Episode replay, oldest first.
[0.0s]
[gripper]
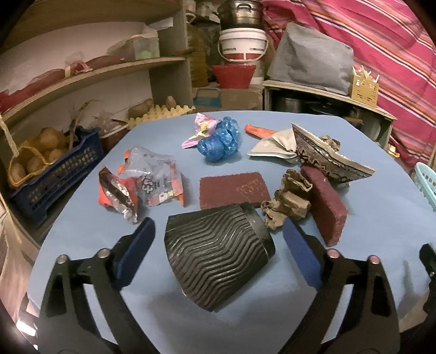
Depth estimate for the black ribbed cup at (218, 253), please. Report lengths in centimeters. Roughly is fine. 11 cm, roughly.
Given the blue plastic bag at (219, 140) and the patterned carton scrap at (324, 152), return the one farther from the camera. The blue plastic bag is the more distant one.
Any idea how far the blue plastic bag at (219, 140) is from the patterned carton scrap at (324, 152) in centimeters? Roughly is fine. Looks like 17 cm.
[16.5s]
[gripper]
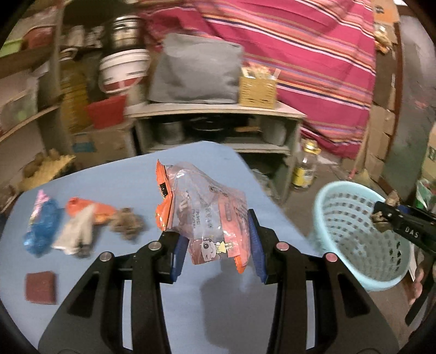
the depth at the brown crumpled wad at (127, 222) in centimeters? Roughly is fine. Estimated at 20 cm.
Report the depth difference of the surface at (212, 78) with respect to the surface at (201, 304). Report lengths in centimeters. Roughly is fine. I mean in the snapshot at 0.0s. The surface at (212, 78) sits 91 cm further back.
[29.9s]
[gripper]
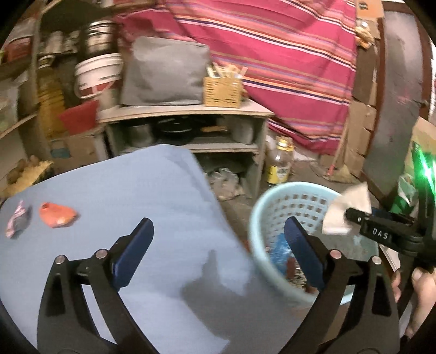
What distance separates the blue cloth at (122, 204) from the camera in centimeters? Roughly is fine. Close to 28 cm.
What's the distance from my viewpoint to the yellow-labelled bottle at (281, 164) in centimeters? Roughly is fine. Close to 103 cm.
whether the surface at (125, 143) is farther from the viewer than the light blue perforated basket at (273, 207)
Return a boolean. true
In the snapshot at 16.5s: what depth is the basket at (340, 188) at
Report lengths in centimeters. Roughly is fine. About 29 cm.
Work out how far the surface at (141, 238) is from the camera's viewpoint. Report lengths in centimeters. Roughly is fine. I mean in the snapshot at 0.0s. Roughly 9 cm.
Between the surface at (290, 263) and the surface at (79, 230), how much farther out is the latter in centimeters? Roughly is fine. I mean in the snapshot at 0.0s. Estimated 4 cm.
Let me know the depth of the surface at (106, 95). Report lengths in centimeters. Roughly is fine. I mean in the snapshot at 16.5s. It's 73 cm away.
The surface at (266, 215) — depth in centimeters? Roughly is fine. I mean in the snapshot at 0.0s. Around 17 cm.
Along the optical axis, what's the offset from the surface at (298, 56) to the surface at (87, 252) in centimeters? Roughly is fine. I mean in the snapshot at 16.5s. Just about -61 cm.
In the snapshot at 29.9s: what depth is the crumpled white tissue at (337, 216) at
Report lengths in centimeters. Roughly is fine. Approximately 20 cm.
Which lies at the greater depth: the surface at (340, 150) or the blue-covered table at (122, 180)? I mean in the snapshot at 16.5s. The surface at (340, 150), I'd say.
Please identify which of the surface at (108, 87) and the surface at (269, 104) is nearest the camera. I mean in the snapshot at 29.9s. It looks like the surface at (108, 87) is nearer.
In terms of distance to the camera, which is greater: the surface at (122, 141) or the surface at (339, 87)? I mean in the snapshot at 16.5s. The surface at (339, 87) is deeper.
